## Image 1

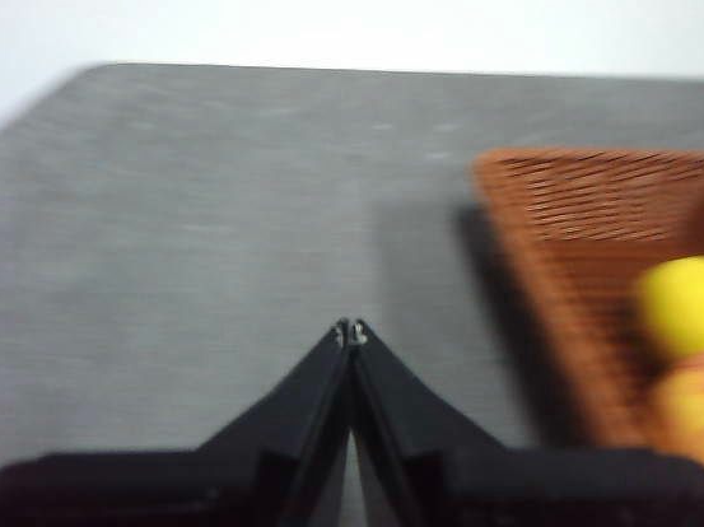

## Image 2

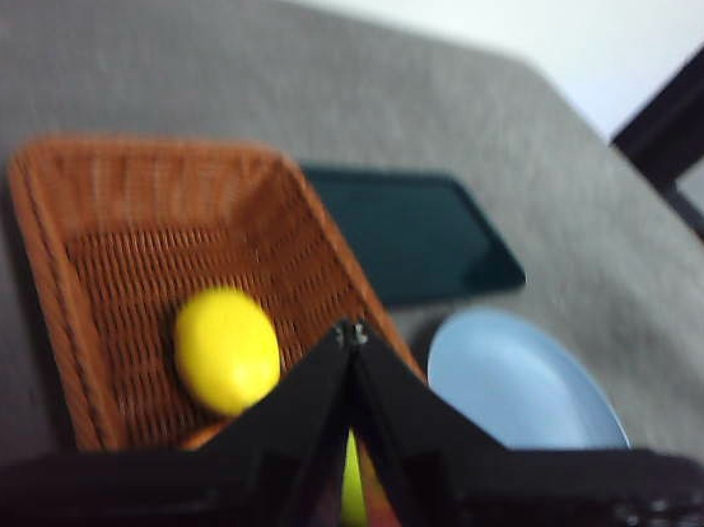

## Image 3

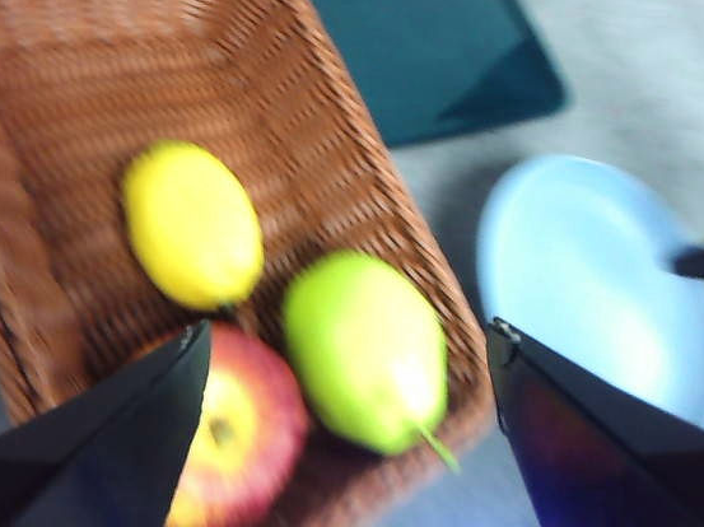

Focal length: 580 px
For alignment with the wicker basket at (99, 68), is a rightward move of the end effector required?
No
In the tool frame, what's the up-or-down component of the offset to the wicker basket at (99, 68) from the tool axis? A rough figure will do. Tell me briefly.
That's 4 cm up, gripper frame.
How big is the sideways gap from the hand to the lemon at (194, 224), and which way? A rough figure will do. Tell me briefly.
Just about 7 cm left.
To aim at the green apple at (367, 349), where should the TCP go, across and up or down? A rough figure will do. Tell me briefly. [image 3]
Just 1 cm right and 6 cm down.
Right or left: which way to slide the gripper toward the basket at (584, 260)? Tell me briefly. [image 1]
Right, judging by the image.
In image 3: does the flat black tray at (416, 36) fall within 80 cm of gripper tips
Yes
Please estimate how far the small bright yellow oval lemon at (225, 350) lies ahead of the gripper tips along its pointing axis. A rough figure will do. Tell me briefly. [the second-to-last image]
15 cm ahead.
